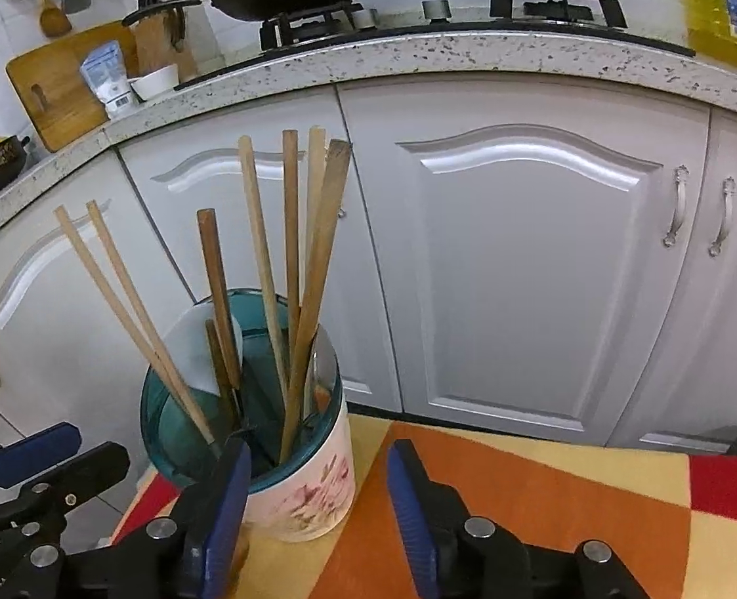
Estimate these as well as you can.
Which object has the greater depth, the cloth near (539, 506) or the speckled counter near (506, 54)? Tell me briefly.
It's the speckled counter.
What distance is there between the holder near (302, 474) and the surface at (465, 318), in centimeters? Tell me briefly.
About 47.6 cm.
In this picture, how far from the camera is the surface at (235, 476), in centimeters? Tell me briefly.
The surface at (235, 476) sits about 9.5 cm away.
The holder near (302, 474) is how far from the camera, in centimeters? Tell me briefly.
18.2 cm.
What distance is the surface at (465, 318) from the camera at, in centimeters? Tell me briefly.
Its depth is about 61.8 cm.
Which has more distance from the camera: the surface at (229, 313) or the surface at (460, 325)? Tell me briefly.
The surface at (460, 325) is further away.
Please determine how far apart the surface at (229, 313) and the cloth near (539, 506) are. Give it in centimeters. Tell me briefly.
Around 24.8 cm.
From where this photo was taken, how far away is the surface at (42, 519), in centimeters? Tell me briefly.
It's about 8.7 cm away.
